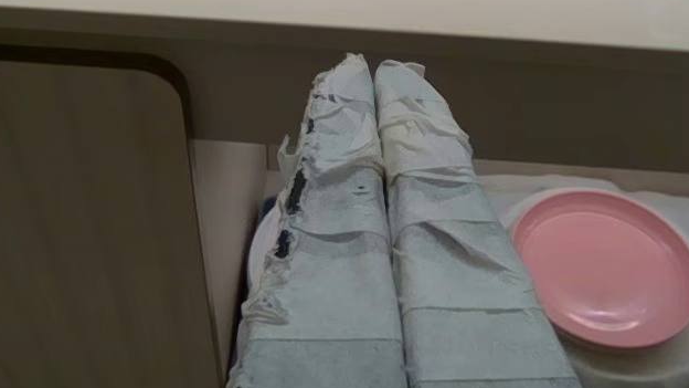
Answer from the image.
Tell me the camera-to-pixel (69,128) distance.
46.3 cm

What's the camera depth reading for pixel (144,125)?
45.9 cm

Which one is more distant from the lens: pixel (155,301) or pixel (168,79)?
Pixel (155,301)

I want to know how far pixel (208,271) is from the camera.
58.1 cm

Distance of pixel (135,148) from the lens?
47.4 cm

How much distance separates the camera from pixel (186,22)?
40.7 cm

